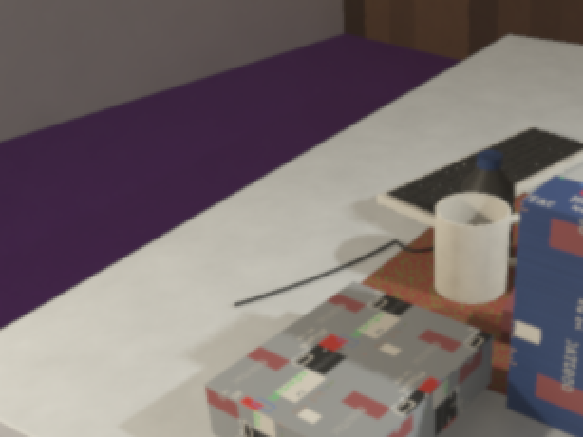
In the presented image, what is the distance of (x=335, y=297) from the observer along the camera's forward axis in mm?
868

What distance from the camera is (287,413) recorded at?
0.71 meters

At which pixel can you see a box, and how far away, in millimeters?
(350,392), 730 millimeters

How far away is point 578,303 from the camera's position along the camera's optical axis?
0.68m

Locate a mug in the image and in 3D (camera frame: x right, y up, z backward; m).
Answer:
(471, 249), at (0.197, -0.034, -0.911)

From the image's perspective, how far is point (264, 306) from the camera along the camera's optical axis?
3.189 feet

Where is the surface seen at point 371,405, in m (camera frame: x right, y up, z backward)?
(0.067, -0.159, -0.712)

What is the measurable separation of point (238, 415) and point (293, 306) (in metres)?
0.24

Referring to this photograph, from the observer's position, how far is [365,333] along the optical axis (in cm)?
80.7

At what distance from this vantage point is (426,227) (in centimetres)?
111.4

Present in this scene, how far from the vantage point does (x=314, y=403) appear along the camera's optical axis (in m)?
0.72

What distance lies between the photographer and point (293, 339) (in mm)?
808

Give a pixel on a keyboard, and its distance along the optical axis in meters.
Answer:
(521,160), 1.242 meters

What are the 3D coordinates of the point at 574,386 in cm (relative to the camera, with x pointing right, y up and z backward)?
(24.7, -14.7, -71.4)
